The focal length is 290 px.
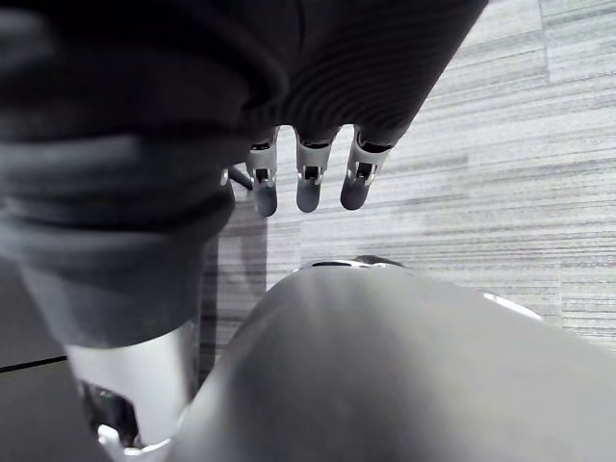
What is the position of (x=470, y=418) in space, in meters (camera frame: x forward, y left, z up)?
(0.090, -0.053, -0.055)

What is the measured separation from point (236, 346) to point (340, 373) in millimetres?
39

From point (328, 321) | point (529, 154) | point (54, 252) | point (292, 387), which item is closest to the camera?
point (54, 252)

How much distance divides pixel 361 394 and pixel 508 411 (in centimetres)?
4.7

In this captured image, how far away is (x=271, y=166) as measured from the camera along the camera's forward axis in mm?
149

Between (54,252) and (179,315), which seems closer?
(54,252)

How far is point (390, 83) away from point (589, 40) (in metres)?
0.68

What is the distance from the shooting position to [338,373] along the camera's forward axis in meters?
0.10

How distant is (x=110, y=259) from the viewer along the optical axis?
2.06 inches

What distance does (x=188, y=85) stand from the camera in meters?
0.04

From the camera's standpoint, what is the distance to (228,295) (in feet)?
2.37

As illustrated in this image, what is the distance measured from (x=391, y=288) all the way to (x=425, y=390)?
6.3 cm

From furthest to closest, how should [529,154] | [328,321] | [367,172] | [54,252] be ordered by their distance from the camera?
[529,154] → [367,172] → [328,321] → [54,252]

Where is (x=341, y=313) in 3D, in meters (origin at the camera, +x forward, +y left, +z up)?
(0.126, -0.018, -0.030)

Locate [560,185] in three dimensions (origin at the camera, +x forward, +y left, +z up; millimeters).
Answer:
(475, -432, 97)

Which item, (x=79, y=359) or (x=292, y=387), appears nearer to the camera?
(x=79, y=359)

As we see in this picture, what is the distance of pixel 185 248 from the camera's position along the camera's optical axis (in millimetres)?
61

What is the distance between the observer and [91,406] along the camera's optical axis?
0.07 meters

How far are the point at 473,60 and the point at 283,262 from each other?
0.54 meters

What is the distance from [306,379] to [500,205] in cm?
55.0

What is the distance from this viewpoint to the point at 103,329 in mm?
60

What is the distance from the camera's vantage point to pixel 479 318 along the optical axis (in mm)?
141

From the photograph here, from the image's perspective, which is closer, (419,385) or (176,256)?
(176,256)
